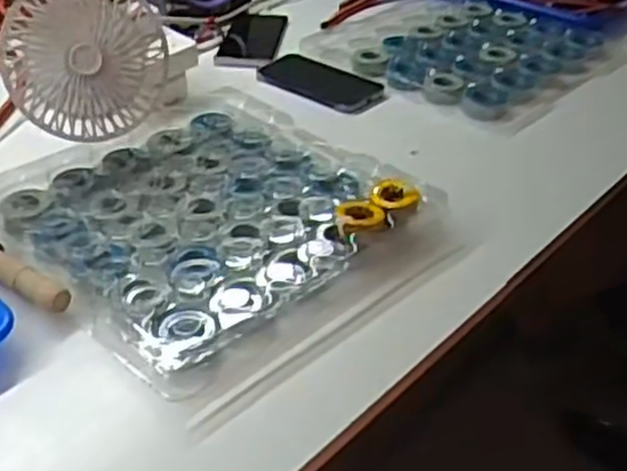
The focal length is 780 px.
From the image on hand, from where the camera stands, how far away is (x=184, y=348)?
0.542 metres

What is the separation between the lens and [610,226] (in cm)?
117.6

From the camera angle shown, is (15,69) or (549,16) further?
(549,16)

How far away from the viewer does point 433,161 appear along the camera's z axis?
79.7 centimetres

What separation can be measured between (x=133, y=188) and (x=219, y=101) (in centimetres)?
19.2

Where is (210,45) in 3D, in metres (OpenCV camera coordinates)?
(-0.135, -0.250, 1.025)

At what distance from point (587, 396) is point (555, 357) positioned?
94 mm

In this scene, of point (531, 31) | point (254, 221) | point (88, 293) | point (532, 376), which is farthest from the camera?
point (532, 376)

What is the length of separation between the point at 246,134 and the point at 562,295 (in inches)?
27.10

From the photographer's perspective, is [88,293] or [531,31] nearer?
[88,293]

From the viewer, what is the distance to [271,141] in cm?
76.7

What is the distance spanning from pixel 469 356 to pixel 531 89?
1.793ft

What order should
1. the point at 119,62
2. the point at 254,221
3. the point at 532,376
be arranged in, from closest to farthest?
the point at 254,221, the point at 119,62, the point at 532,376

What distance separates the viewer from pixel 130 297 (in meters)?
0.573

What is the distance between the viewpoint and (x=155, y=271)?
1.960ft

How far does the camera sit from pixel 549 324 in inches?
49.52

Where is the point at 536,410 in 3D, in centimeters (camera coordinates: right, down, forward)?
(35.8, 28.2, 127.5)

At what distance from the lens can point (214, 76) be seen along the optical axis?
3.051 ft

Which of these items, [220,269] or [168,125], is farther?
[168,125]

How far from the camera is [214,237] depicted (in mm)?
639

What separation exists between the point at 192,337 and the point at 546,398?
0.877 meters

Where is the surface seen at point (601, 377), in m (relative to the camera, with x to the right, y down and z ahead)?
(0.456, 0.225, 1.262)

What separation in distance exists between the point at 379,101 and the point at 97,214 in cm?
36.6
